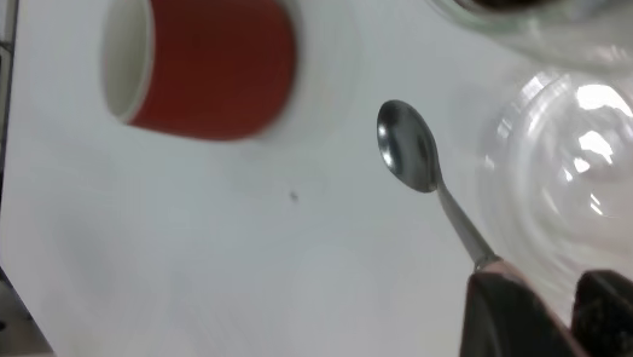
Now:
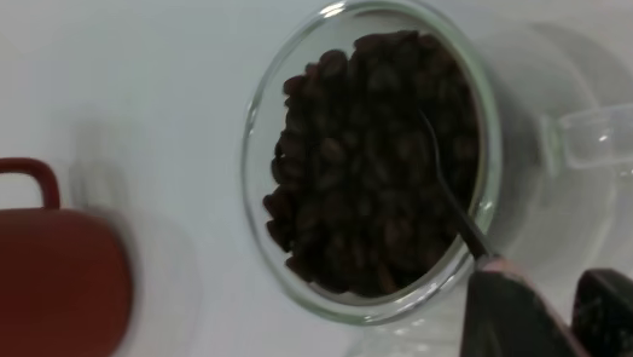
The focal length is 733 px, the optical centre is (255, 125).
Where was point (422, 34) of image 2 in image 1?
out of view
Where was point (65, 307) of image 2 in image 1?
[234, 62]
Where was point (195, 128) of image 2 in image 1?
out of view
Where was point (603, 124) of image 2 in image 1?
out of view
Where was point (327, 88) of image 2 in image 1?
out of view
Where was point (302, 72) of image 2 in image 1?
out of view
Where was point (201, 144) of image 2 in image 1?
out of view
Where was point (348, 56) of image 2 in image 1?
out of view
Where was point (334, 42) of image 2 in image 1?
out of view
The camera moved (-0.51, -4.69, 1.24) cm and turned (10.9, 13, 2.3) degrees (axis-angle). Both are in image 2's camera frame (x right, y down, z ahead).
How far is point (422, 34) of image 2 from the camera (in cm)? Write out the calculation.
In image 1: out of view, so can't triangulate
Estimated depth ~ 20.1 cm
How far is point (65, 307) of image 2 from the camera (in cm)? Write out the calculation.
In image 1: (234, 62)
Lens distortion: small
Corrected for the turn = (234, 62) rotated by (-10.9, -13, -2.3) degrees = (63, 207)
Parallax in y = 207 - 307 = -100 px
Pixels from centre = 207 - 125 = 82 px
Depth = (focal length * move down - pixels from centre * move ahead) / parallax = (733 * (-4.69) - 82 * 1.24) / (-100) = (-3437.77 - 101.68) / (-100) = -3539.45 / (-100) = 35.4 cm
